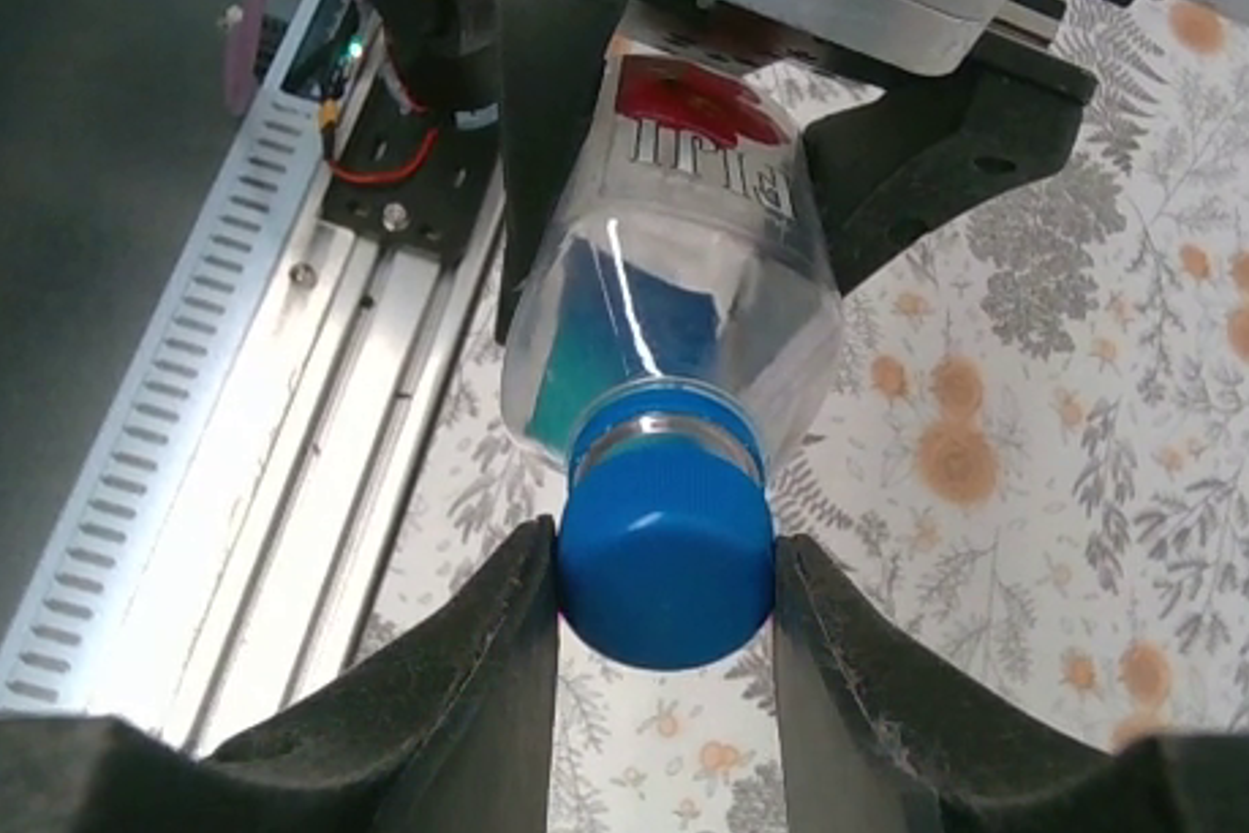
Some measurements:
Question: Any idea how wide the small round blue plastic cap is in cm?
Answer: Approx. 2.7 cm

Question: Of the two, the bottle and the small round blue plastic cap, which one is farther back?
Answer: The bottle

